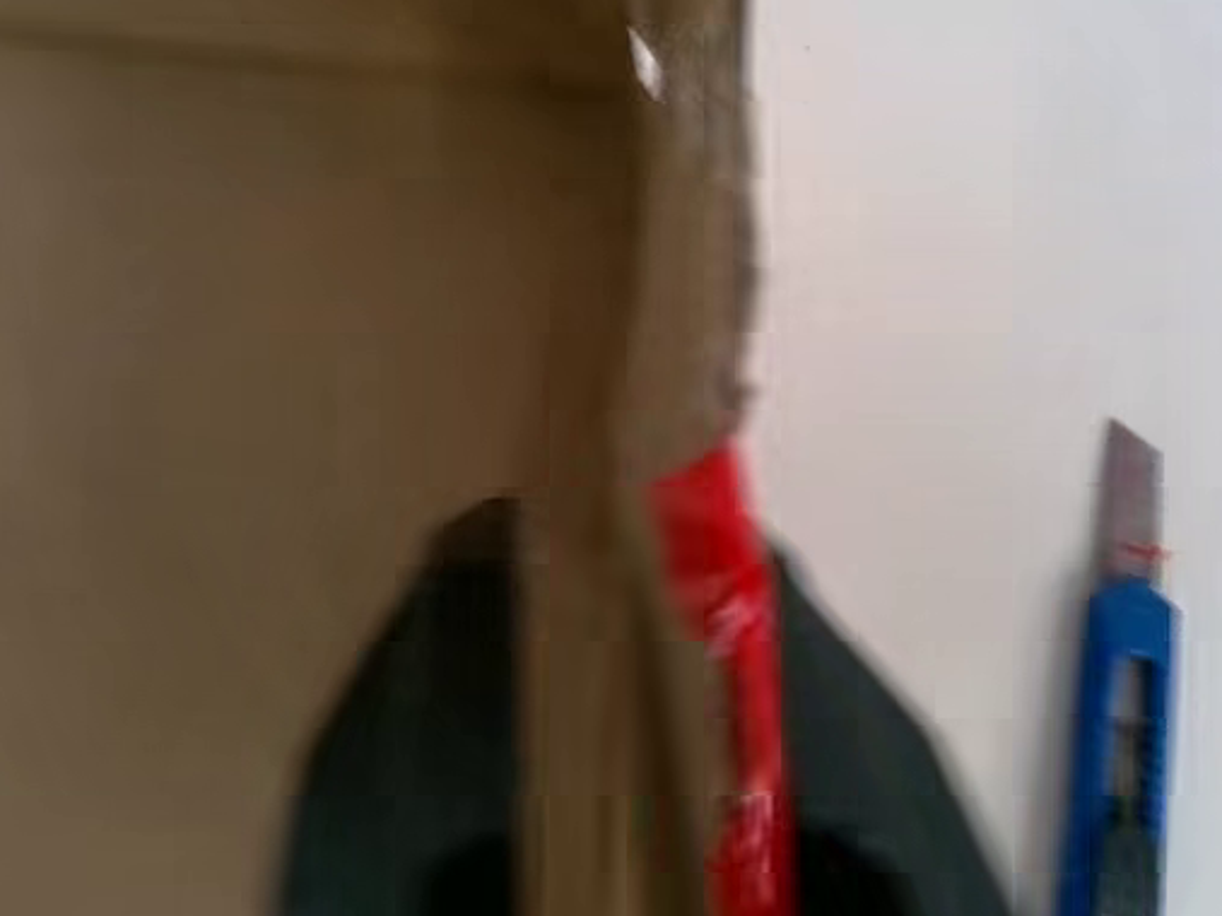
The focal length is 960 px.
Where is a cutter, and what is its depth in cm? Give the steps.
Pixel: (1105, 762)
Edges: (1072, 723), (1173, 728)
Size in the image = sqrt((1173 - 1072)**2 + (728 - 723)**2) = 101 px
Physical size ~ 1.7 cm
Distance from the camera = focal length * physical size / size in the image = 960 * 1.7 / 101 = 16.2 cm
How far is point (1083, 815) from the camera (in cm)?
16.7
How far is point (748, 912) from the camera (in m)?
0.06
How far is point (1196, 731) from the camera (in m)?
0.17
